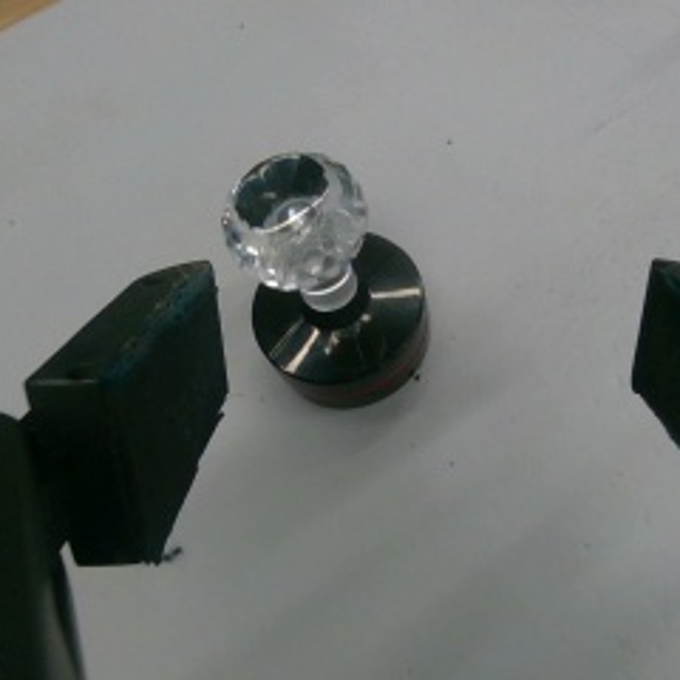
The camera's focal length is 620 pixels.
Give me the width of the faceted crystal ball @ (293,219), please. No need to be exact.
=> 32 mm
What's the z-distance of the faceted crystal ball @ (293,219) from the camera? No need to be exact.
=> 138 mm
